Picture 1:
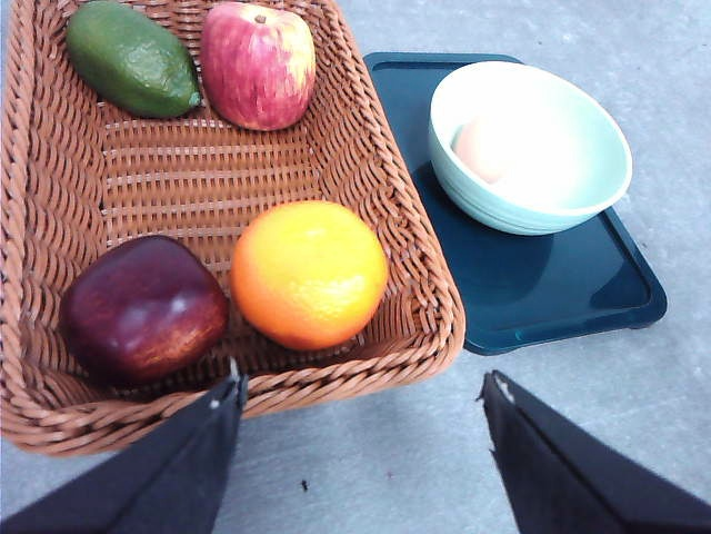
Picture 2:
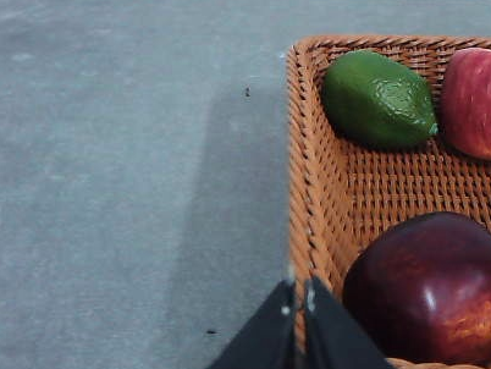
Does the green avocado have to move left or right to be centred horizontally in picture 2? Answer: left
